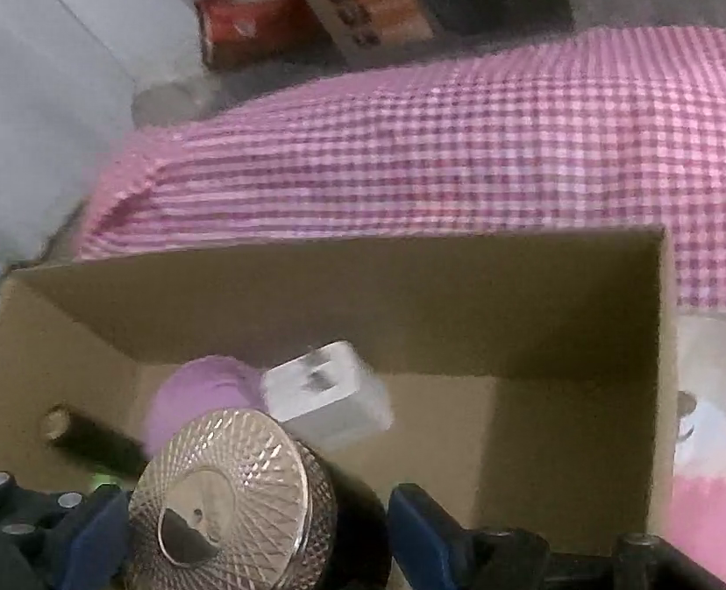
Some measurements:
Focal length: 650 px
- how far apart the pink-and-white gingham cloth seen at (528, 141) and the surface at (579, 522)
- I get 7.7 inches.
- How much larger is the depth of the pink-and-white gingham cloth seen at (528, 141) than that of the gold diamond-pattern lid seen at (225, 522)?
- Something like 8.5 inches.
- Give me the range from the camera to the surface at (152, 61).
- Approximately 53.0 inches.
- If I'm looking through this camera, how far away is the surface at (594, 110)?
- Somewhere near 13.0 inches.
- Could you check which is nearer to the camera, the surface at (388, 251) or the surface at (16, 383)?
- Looks like the surface at (388, 251).
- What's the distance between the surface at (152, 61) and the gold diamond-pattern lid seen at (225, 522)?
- ~55.6 inches
